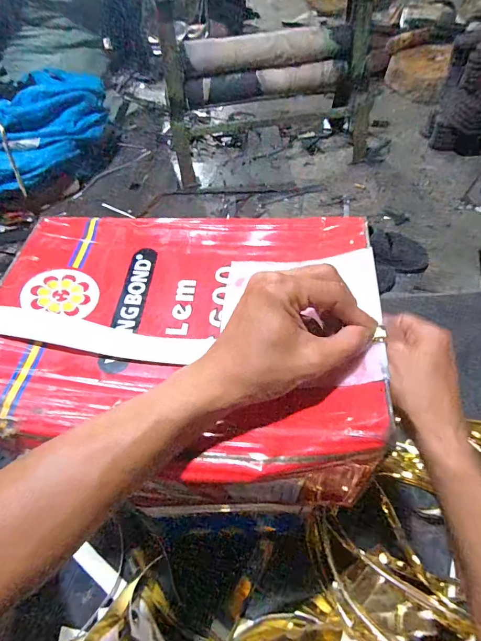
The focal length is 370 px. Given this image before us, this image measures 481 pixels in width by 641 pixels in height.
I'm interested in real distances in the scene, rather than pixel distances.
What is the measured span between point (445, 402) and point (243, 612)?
48.5cm

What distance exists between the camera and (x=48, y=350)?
320 millimetres

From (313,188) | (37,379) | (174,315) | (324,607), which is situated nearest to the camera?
(37,379)

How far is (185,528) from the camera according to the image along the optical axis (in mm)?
617

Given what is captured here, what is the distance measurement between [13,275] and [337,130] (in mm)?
1259

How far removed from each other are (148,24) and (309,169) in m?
0.903

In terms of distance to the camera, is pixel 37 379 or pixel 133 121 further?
pixel 133 121

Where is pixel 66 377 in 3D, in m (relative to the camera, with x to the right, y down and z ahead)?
(-0.143, 0.047, 0.309)

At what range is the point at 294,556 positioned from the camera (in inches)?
23.74

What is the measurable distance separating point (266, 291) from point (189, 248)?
0.168 m

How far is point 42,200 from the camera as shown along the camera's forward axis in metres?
1.065

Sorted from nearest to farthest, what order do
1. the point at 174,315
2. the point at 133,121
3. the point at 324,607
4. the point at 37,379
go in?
the point at 37,379, the point at 174,315, the point at 324,607, the point at 133,121

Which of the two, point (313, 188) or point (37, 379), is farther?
point (313, 188)

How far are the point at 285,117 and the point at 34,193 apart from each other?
864mm

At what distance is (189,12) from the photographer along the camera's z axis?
186.2 centimetres

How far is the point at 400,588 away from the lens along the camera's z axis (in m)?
0.571

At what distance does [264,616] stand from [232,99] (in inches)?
49.07

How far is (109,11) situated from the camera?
1350 mm

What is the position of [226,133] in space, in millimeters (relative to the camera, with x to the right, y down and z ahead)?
(-52, -676, 1355)

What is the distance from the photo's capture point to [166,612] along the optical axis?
0.561m

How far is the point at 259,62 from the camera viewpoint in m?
1.054

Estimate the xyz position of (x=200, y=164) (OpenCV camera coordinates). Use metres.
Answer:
(-0.135, -0.530, 1.275)

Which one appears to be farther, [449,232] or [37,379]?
[449,232]
